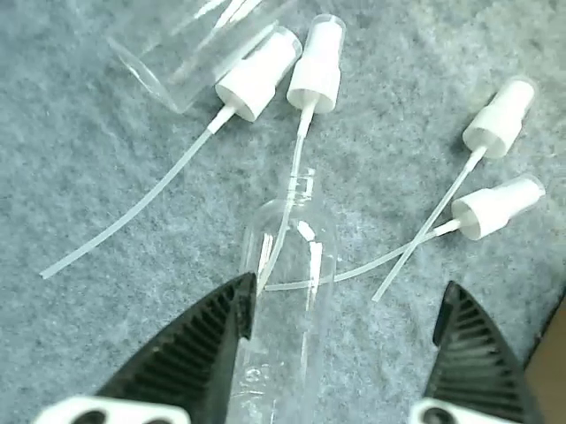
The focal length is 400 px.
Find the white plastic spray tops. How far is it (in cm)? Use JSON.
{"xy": [495, 208], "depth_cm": 19.7}
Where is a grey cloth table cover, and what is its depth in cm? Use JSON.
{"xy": [88, 158], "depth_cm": 18.0}
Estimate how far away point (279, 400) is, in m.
0.197
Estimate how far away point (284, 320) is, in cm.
19.7
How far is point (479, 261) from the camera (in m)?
0.217
